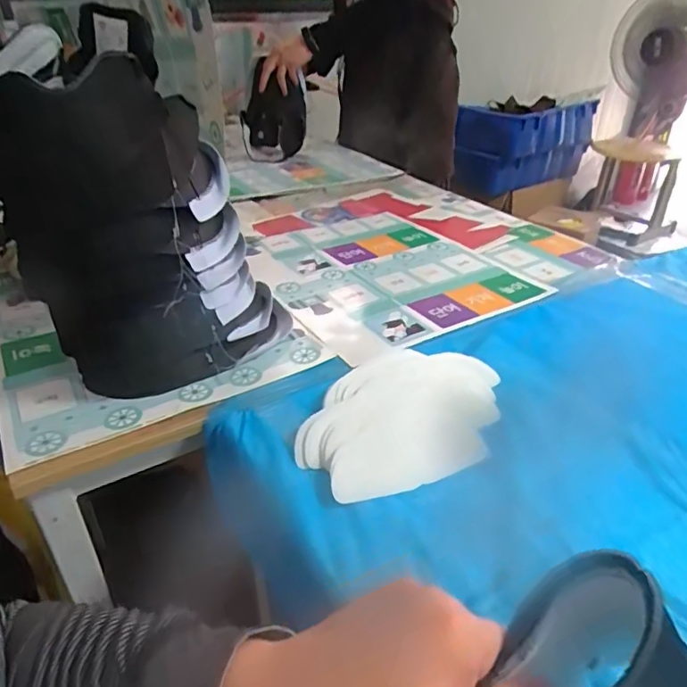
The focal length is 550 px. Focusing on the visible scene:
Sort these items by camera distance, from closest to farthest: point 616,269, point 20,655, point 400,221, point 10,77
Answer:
1. point 20,655
2. point 10,77
3. point 616,269
4. point 400,221

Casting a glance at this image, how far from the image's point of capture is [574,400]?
674 millimetres

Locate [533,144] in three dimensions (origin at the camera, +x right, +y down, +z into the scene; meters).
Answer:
(0.916, -0.955, 2.649)

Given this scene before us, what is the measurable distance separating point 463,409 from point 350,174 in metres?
0.982

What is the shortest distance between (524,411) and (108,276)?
489 mm

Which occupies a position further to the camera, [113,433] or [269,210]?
[269,210]

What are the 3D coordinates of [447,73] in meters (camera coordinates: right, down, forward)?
(0.317, -0.822, 1.678)

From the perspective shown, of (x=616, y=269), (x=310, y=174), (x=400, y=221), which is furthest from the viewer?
(x=310, y=174)

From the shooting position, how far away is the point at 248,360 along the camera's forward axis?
0.721 meters

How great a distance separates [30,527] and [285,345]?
0.688 metres

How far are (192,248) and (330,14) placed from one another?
4.239 ft

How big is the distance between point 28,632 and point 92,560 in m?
0.340

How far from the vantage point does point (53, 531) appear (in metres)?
0.604

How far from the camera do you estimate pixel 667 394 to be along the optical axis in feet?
2.221

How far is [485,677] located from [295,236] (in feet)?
3.124

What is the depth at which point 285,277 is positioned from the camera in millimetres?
956

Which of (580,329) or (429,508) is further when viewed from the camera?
(580,329)

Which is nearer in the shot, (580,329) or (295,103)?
(580,329)

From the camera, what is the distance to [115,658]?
0.300 m

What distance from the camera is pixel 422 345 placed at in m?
0.776

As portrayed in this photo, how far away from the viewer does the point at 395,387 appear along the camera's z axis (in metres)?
0.648

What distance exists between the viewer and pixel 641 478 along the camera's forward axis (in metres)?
0.562

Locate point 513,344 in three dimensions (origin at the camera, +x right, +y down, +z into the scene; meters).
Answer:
(0.239, 0.002, 0.774)
